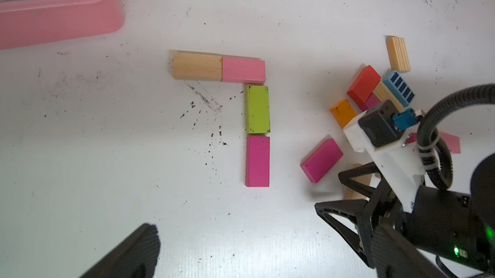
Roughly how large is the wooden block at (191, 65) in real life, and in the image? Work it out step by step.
True size ~ 5.9 cm
Edges: (173, 65), (221, 67)
Size in pixels = sqrt((221 - 173)**2 + (67 - 65)**2) = 48 px
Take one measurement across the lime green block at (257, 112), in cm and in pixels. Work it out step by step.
True size ~ 6.0 cm
Edges: (256, 85), (258, 133)
Size in pixels = sqrt((258 - 256)**2 + (133 - 85)**2) = 48 px
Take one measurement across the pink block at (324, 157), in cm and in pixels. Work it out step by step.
True size ~ 6.4 cm
Edges: (306, 175), (337, 145)
Size in pixels = sqrt((337 - 306)**2 + (175 - 145)**2) = 43 px
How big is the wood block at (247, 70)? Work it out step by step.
True size ~ 5.8 cm
Edges: (222, 69), (265, 71)
Size in pixels = sqrt((265 - 222)**2 + (71 - 69)**2) = 43 px
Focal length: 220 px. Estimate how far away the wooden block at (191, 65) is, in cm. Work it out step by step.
Depth = focal length * true size / size in pixels = 220 * 5.9 / 48 = 27.0 cm
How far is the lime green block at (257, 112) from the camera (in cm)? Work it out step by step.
Depth = focal length * true size / size in pixels = 220 * 6.0 / 48 = 27.5 cm
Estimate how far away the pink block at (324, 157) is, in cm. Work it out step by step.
Depth = focal length * true size / size in pixels = 220 * 6.4 / 43 = 32.7 cm
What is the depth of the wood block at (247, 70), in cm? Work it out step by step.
Depth = focal length * true size / size in pixels = 220 * 5.8 / 43 = 29.7 cm
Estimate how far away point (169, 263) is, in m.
0.244
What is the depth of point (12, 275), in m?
0.207
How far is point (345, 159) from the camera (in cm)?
33.4
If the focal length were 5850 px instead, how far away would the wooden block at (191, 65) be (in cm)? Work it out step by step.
Depth = focal length * true size / size in pixels = 5850 * 5.9 / 48 = 719.1 cm
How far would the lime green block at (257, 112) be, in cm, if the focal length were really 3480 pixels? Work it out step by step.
Depth = focal length * true size / size in pixels = 3480 * 6.0 / 48 = 435.0 cm
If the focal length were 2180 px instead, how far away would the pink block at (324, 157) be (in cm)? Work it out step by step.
Depth = focal length * true size / size in pixels = 2180 * 6.4 / 43 = 324.5 cm
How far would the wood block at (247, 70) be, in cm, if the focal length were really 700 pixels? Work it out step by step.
Depth = focal length * true size / size in pixels = 700 * 5.8 / 43 = 94.4 cm
